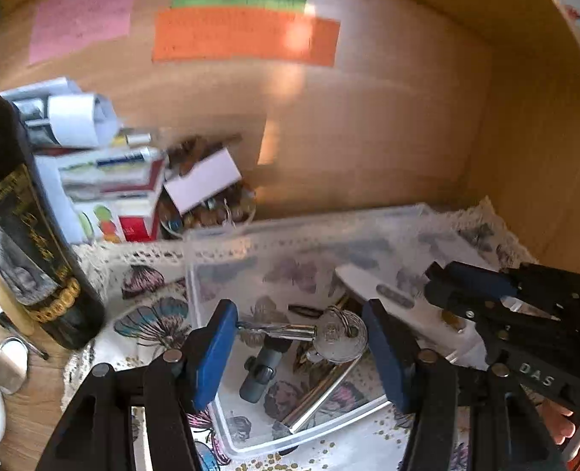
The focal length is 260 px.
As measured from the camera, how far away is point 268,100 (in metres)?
0.272

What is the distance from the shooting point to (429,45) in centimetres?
25.4

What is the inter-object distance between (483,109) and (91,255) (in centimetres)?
60.0

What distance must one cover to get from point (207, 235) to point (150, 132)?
0.163 metres

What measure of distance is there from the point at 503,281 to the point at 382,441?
0.467ft

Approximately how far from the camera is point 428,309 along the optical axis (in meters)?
0.204

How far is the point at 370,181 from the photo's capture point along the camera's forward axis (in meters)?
0.384

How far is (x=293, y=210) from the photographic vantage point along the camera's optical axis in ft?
1.237

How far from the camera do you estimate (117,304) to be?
0.202 m

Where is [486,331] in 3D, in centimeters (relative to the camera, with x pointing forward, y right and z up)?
(10.0, 10.1, -4.9)

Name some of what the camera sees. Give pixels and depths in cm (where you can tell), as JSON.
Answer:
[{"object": "pink note", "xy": [84, 15]}, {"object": "bottle", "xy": [24, 236]}, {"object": "key", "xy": [337, 338], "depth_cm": 10.7}, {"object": "orange note", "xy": [245, 40], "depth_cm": 21.9}, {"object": "loose cloth", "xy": [147, 321], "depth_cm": 18.9}, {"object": "box", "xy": [192, 261]}]

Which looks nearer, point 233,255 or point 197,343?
point 197,343

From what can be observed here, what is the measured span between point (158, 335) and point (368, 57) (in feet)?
1.224

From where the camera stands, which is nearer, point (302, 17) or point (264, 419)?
point (264, 419)

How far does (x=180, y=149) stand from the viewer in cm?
24.1

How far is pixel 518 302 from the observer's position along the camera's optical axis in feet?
0.524

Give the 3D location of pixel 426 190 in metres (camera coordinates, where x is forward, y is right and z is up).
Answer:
(0.426, 0.247, 0.083)

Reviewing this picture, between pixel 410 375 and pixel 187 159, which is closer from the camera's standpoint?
pixel 410 375
